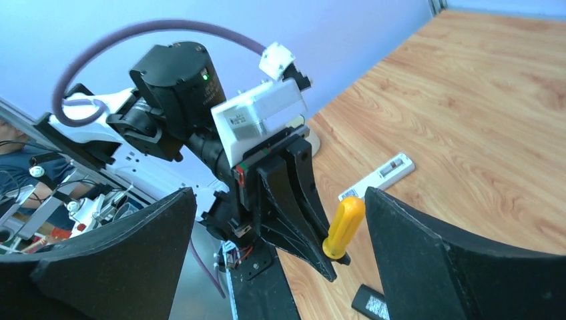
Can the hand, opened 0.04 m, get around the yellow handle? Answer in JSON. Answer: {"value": true}
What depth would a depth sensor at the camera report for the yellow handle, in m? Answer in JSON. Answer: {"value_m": 0.192}
